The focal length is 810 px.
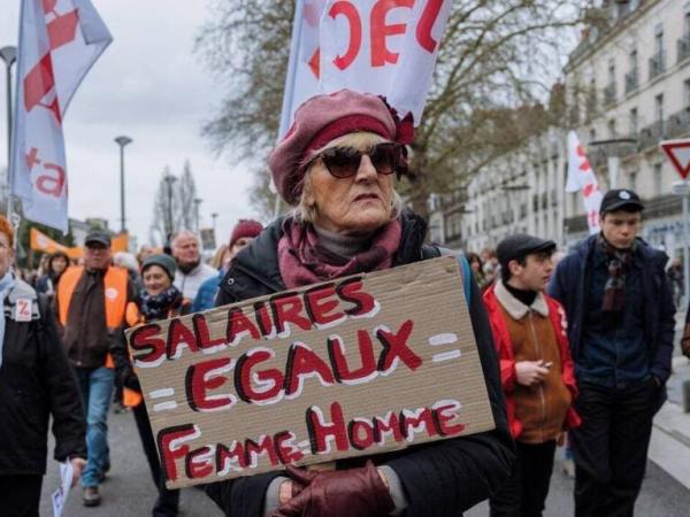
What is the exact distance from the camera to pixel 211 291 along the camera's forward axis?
5.13m

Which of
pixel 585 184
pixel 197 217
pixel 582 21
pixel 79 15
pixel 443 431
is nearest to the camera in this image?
pixel 443 431

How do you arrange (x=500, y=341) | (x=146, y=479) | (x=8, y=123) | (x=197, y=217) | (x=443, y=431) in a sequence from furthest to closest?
(x=197, y=217)
(x=8, y=123)
(x=146, y=479)
(x=500, y=341)
(x=443, y=431)

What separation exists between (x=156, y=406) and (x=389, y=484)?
1.82ft

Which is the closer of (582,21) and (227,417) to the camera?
(227,417)

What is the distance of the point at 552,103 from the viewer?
21.9 meters

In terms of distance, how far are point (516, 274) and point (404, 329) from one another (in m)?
2.63

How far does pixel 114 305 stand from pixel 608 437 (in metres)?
3.71

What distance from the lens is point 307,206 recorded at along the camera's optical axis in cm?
203

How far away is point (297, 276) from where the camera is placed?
6.35ft

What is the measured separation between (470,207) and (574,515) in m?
75.4

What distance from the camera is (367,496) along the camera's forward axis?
1.71 meters

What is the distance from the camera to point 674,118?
3685 cm

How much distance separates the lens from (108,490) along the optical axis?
6153 millimetres

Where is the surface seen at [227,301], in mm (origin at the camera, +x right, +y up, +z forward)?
(-297, -109, 2041)

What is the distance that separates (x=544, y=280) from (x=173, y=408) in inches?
113

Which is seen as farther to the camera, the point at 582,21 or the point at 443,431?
the point at 582,21

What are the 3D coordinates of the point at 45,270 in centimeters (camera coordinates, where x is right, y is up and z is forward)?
(-505, -20, 1362)

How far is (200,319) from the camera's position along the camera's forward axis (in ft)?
6.10

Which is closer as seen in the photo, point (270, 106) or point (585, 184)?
point (585, 184)

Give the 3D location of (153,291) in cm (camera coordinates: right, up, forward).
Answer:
(-133, -23, 563)

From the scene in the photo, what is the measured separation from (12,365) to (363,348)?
2.21m

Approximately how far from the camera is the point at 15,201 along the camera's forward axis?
5376mm
